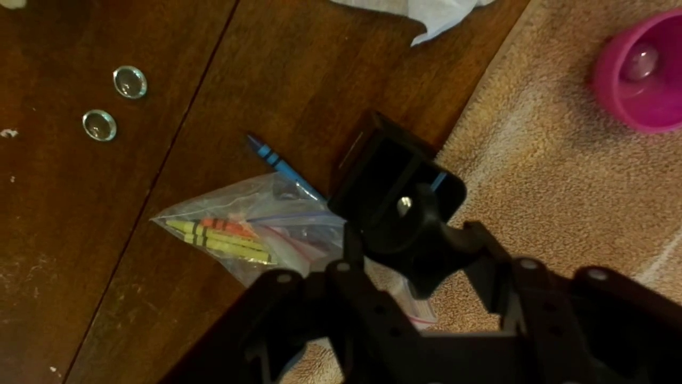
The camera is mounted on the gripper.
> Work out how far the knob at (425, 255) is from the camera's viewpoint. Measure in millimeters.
154 mm
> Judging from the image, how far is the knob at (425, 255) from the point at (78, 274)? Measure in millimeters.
259 mm
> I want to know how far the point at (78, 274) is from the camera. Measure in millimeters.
281 mm
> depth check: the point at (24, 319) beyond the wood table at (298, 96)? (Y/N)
Y
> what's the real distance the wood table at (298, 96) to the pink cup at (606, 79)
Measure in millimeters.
165 mm
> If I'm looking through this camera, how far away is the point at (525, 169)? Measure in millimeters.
246 mm
